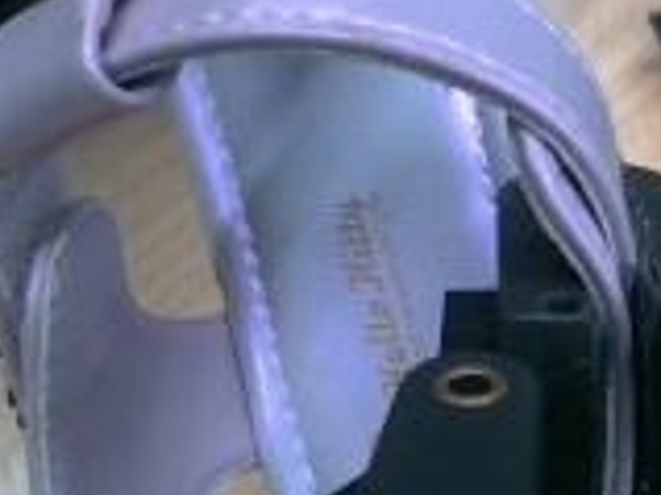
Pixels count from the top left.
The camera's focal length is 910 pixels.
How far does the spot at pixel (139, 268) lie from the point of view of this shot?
21.8 cm
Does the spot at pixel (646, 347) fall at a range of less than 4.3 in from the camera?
yep
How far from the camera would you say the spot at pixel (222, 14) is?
7.3 cm
